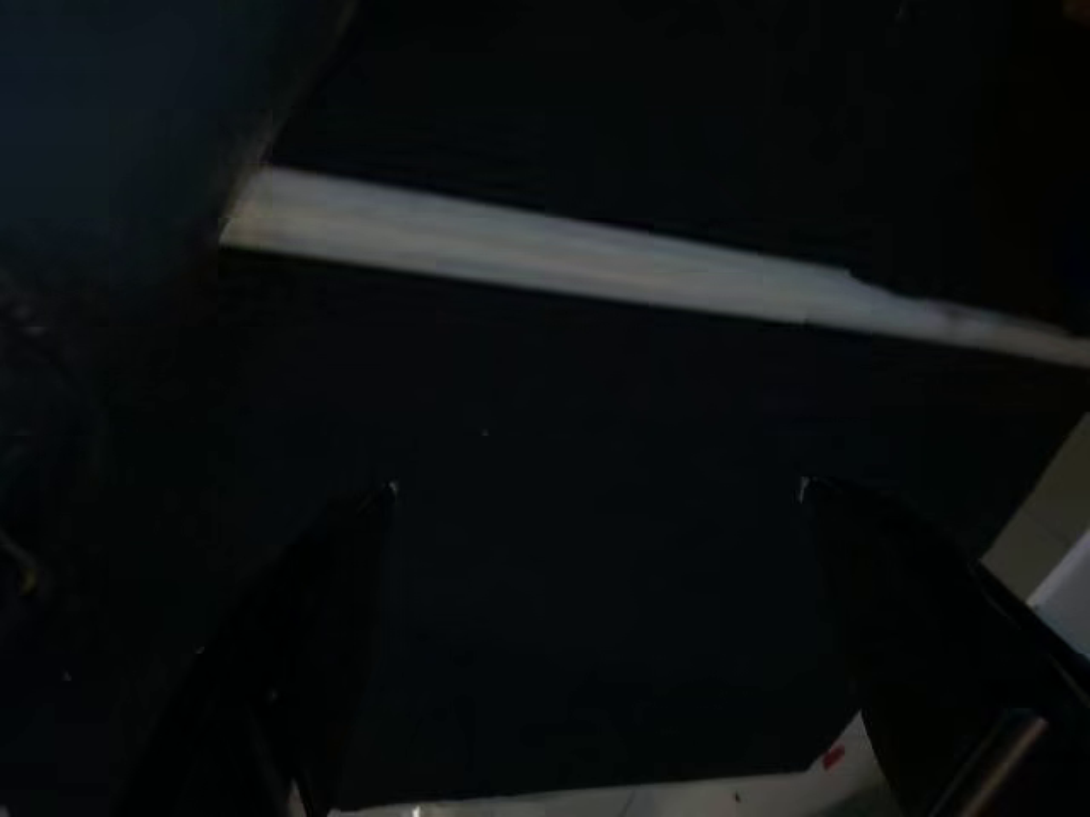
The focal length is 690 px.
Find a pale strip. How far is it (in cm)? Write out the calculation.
Pixel: (648, 271)
Edges: (654, 305), (665, 237)
Size in the image = √((665 - 654)² + (305 - 237)²) = 69 px
Real size ≈ 3.4 cm
Distance from the camera = focal length · real size / size in the image = 690 · 3.4 / 69 = 34.0 cm
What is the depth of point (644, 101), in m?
0.287
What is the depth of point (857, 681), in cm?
9.3
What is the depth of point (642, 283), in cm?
33.1
